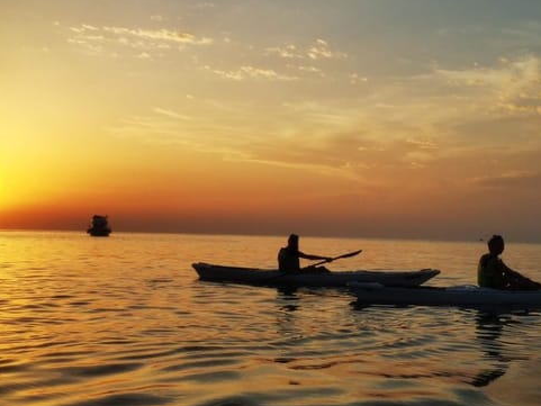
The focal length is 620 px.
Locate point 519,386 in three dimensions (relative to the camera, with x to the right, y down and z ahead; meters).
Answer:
(3.90, 2.89, 9.32)

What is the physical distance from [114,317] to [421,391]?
1101cm

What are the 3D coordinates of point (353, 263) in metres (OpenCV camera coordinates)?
(8.99, 6.51, 65.58)

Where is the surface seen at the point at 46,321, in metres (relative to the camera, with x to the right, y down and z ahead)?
(-5.74, 3.07, 17.16)

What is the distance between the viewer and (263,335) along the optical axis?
14598 millimetres

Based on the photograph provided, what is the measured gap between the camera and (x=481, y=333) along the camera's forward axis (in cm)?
1518

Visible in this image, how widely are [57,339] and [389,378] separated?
25.0 feet

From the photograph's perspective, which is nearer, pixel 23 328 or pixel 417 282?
pixel 23 328

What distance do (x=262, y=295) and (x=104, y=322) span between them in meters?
9.40

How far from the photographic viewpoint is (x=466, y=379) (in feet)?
32.1

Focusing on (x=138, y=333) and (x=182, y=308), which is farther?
(x=182, y=308)

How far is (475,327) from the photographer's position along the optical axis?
1613 cm

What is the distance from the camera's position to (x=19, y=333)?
1484cm

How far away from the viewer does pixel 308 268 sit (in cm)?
2861

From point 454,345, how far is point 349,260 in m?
60.1

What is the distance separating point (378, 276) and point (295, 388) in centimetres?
1893

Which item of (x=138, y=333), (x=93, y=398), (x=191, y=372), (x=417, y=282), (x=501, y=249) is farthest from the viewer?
(x=417, y=282)

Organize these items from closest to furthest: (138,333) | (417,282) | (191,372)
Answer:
(191,372)
(138,333)
(417,282)

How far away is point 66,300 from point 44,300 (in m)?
0.74

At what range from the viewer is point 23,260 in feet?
176

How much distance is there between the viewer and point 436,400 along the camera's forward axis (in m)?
8.35

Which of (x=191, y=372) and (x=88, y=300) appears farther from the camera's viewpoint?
(x=88, y=300)

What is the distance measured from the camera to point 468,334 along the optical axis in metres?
15.0
